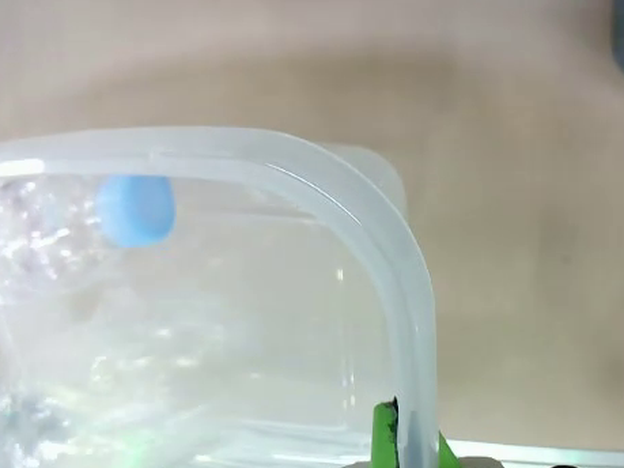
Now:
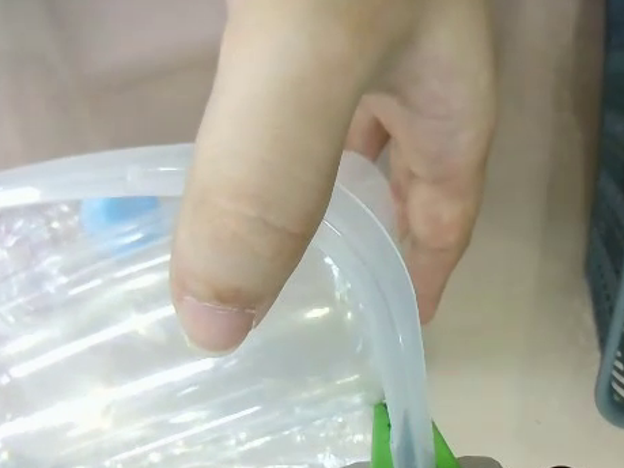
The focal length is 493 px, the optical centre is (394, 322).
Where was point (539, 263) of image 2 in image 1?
[564, 34]
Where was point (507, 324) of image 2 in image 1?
[530, 111]
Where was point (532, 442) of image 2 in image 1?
[562, 287]
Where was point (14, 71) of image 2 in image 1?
out of view
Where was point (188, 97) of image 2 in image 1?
out of view
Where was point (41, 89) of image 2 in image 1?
out of view
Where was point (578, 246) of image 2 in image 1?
[608, 18]
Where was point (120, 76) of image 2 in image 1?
out of view
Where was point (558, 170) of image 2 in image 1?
out of view
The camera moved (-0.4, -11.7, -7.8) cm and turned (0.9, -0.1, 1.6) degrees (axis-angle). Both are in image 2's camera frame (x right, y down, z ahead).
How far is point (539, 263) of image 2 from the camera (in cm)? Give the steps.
In image 1: (564, 34)
Lens distortion: too large to triangulate
Depth ~ 30.6 cm
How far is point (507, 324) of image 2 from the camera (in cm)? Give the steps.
In image 1: (530, 111)
Lens distortion: too large to triangulate
Depth ~ 33.2 cm
